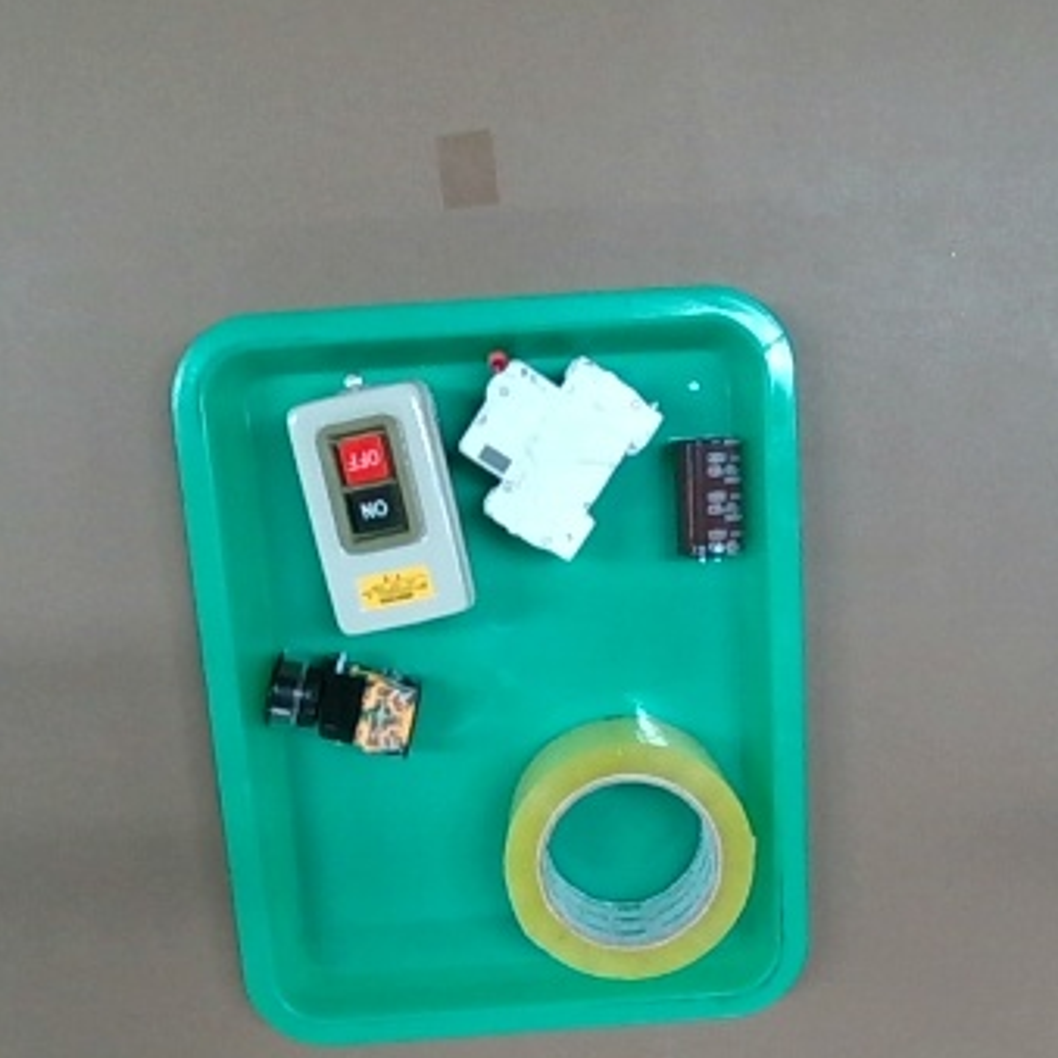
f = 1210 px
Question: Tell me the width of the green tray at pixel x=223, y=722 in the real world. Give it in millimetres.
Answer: about 266 millimetres

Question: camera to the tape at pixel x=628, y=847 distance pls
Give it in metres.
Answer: about 0.585 metres

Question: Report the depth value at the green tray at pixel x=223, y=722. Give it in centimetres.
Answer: about 53.4 centimetres

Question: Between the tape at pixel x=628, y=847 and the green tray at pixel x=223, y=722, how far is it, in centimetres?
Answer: about 19.9 centimetres

